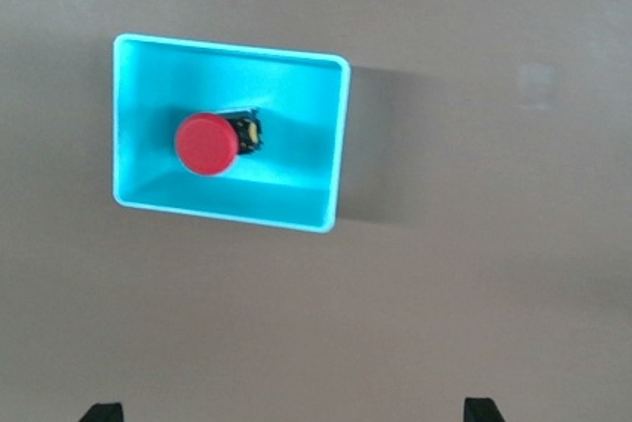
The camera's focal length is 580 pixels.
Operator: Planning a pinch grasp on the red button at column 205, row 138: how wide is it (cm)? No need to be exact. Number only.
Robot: 4
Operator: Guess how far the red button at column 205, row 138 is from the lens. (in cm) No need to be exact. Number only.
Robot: 34
